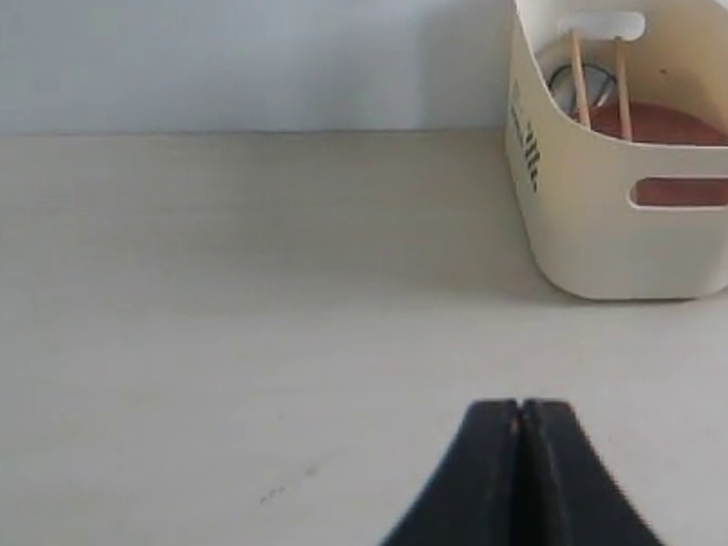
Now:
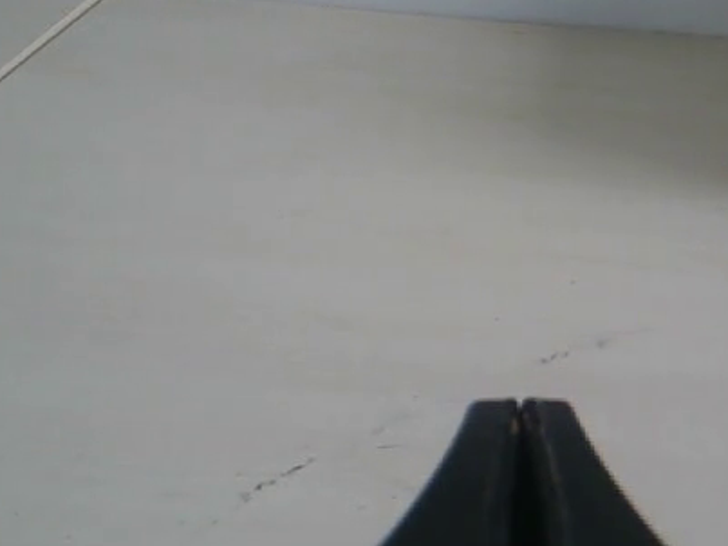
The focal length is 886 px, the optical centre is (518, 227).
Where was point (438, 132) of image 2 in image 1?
[144, 277]
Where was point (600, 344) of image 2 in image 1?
[310, 471]
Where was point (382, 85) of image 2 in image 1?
[81, 230]
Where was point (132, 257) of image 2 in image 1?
out of view
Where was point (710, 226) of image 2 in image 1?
[391, 338]
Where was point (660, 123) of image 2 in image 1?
[345, 236]
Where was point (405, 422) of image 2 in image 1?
out of view
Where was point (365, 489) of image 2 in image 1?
out of view
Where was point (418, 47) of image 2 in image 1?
[111, 178]
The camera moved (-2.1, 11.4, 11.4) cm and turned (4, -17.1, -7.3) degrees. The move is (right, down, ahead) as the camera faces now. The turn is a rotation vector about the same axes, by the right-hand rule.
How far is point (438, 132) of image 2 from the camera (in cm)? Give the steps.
Same point in image 1: (144, 277)
Lens distortion: small
With the camera's turn undone = (144, 277) rotated by (-4, 17.1, 7.3) degrees = (420, 305)
Disparity in y = 305 - 132 = 173 px
Pixels from centre = 305 - 227 = 78 px
Depth = (focal length · move down - pixels from centre · move ahead) / disparity = (886 · 11.4 - 78 · 11.4) / 173 = (10100.4 - 889.2) / 173 = 9211.2 / 173 = 53.2 cm
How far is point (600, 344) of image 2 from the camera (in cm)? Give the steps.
Same point in image 1: (310, 471)
Lens distortion: small
With the camera's turn undone = (310, 471) rotated by (-4, 17.1, 7.3) degrees = (543, 519)
Disparity in y = 519 - 344 = 175 px
Pixels from centre = 519 - 227 = 292 px
Depth = (focal length · move down - pixels from centre · move ahead) / disparity = (886 · 11.4 - 292 · 11.4) / 175 = (10100.4 - 3328.8) / 175 = 6771.6 / 175 = 38.7 cm
